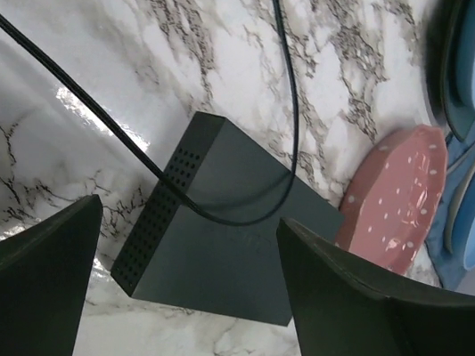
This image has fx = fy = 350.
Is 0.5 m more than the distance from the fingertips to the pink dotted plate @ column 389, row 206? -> Yep.
